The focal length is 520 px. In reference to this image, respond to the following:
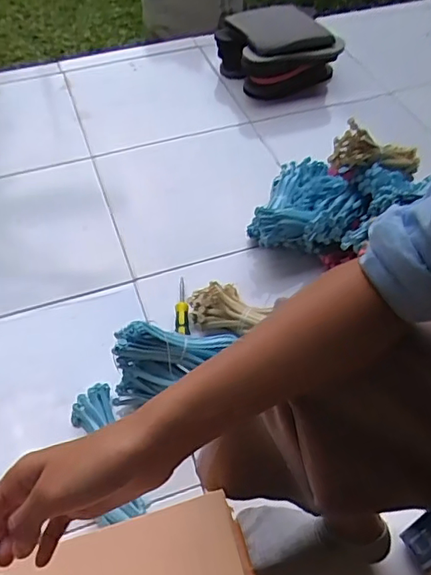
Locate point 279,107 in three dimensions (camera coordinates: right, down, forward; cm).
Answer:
(15.4, -43.3, 126.6)

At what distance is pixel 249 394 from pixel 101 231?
5.137ft

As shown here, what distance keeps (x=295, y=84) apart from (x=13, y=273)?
1113mm

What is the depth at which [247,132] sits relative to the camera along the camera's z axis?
4.201 feet

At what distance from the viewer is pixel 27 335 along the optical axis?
0.961 m

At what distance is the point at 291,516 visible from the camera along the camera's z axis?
2.185 feet

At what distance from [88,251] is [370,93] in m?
1.040

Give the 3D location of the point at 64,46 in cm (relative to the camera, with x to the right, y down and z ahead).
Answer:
(-55.8, -88.9, 194.2)

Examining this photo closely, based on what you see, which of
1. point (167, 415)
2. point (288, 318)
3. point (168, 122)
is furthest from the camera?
point (168, 122)

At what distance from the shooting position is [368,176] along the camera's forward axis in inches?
34.19

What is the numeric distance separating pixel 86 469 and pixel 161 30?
4.978 ft

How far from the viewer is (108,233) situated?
1.840m

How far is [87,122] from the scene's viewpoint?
1323 mm

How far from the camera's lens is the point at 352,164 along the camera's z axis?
857 millimetres

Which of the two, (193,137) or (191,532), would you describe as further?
(193,137)

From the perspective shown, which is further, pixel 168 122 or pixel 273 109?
pixel 168 122

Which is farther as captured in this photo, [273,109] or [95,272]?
[95,272]

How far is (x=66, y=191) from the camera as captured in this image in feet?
5.247

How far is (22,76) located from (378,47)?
944mm

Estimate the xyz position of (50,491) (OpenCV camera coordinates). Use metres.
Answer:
(-0.089, 0.110, 0.280)

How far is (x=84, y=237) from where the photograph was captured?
1.800 metres

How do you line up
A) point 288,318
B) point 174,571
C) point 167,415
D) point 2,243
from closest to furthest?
point 167,415 < point 288,318 < point 174,571 < point 2,243

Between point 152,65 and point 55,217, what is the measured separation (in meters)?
0.573
